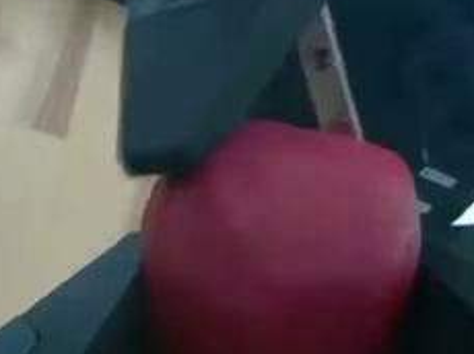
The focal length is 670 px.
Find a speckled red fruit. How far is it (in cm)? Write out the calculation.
Pixel: (283, 233)
Endpoints: (145, 276), (415, 276)
Apparent span = 415 − 145 = 270 px
Real span ≈ 3.6 cm
Distance from the camera = focal length × real span / apparent span = 670 × 3.6 / 270 = 8.9 cm
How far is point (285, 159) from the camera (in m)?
0.091
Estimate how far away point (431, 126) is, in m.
0.173
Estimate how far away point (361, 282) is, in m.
0.086
